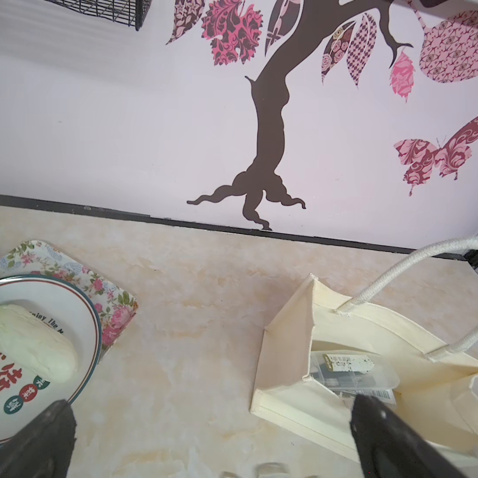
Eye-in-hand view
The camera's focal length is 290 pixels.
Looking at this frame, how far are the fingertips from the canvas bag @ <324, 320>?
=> approximately 319 millimetres
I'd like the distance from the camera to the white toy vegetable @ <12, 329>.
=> approximately 327 millimetres
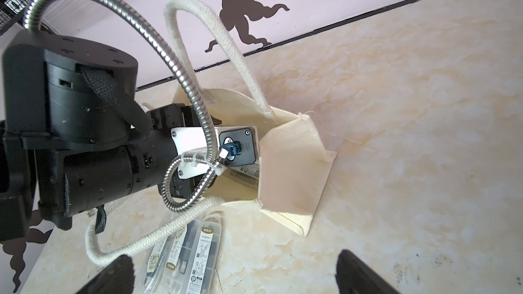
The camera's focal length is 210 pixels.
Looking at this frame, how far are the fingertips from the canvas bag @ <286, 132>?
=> approximately 154 millimetres
